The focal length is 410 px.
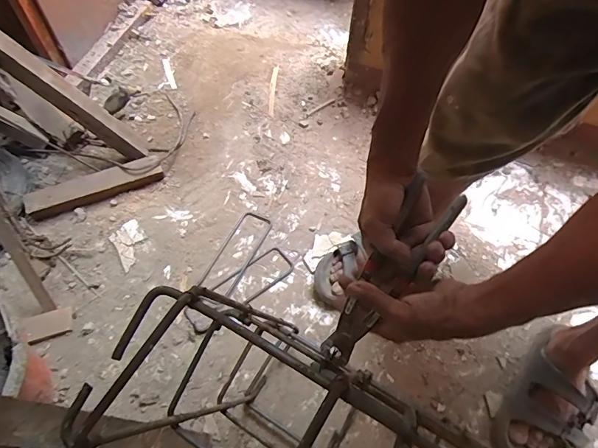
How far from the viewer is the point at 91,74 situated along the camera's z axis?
120.1 cm

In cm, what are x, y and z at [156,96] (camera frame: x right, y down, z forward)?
(-42.0, -37.6, 121.5)

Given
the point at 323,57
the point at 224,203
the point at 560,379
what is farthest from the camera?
the point at 323,57

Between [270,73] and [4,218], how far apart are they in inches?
32.10

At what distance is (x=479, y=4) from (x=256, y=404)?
691 mm

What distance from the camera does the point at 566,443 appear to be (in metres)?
0.684

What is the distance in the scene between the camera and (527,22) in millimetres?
419

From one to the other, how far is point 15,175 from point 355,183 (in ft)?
2.666

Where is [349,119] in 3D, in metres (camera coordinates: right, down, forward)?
(0.142, -0.297, 1.165)

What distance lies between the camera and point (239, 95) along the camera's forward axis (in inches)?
47.82

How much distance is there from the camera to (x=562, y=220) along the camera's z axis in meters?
0.996

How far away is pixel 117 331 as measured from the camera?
0.821 meters

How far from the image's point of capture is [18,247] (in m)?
0.912

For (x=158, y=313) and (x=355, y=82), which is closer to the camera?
(x=158, y=313)

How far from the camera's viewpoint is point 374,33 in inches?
41.67

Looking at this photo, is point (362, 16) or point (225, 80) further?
point (225, 80)

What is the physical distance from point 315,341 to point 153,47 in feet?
3.565

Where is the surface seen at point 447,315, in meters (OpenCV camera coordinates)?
(0.139, 0.085, 0.383)

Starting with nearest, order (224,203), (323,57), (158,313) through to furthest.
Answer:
(158,313) → (224,203) → (323,57)

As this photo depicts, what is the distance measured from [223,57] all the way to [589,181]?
1.113 meters

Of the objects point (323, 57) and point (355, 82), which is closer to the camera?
point (355, 82)

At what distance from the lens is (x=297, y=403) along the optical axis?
75.7cm

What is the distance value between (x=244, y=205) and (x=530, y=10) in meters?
0.715
